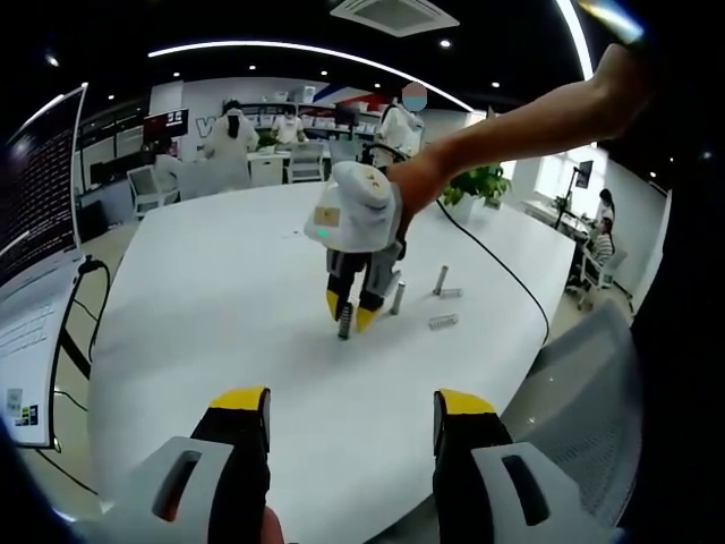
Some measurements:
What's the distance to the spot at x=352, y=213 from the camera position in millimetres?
approx. 181mm
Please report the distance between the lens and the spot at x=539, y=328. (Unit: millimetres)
approx. 382mm
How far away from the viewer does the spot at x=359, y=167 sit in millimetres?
approx. 170mm
